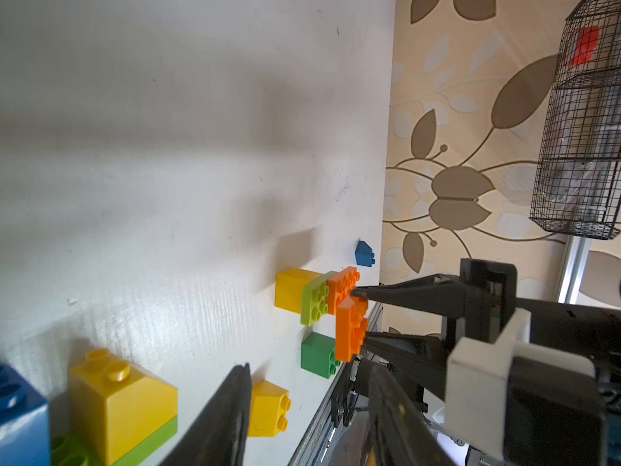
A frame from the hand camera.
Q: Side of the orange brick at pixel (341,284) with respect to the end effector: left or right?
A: Going by the photo, right.
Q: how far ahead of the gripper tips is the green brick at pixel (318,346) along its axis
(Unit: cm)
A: It's 16.0 cm.
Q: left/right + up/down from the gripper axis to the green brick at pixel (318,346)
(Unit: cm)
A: In the gripper's own frame, pointing the fingers straight at the green brick at pixel (318,346) calls for a shift of 0.9 cm to the right and 17.0 cm down.
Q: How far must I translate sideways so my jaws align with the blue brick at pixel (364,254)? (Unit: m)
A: Best guess: 0.098 m to the right.
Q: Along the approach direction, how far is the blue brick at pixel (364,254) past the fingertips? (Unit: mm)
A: The blue brick at pixel (364,254): 343 mm.
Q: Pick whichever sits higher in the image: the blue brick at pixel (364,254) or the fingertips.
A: The blue brick at pixel (364,254) is higher in the image.
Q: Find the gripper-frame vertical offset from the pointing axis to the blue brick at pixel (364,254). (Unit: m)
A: In the gripper's own frame, the vertical correction needed to align with the blue brick at pixel (364,254) is 0.161 m down.
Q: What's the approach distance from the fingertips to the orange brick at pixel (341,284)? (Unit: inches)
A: About 5.4 in, forward only.
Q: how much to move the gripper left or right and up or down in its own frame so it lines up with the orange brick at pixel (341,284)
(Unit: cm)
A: It's 2.9 cm to the right and 6.5 cm down.
